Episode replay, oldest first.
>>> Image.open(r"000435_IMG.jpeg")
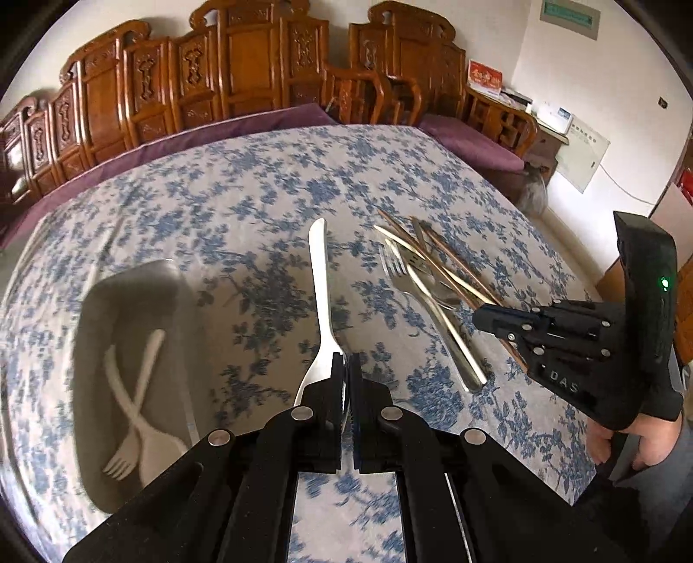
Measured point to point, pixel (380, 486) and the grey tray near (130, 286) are 0.284 metres apart.
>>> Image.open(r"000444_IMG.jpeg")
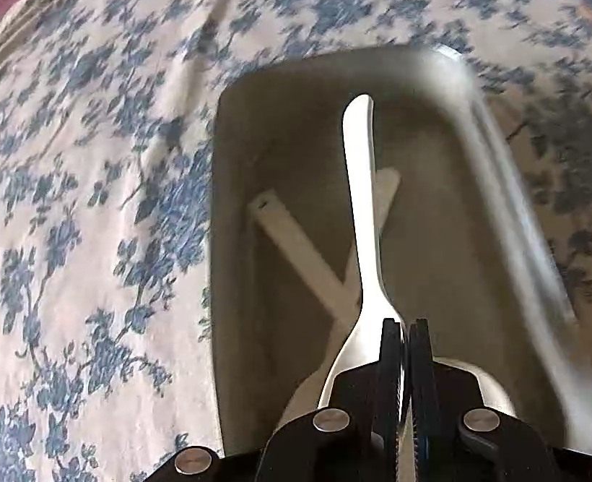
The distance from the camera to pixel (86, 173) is 0.282 metres.
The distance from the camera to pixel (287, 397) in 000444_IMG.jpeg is 0.187 metres.
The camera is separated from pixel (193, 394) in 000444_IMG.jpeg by 0.196 metres.
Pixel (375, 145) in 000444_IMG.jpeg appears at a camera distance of 0.238 metres.
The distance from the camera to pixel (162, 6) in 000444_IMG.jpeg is 0.376 metres.
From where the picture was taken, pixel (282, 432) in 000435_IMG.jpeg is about 0.068 metres away.
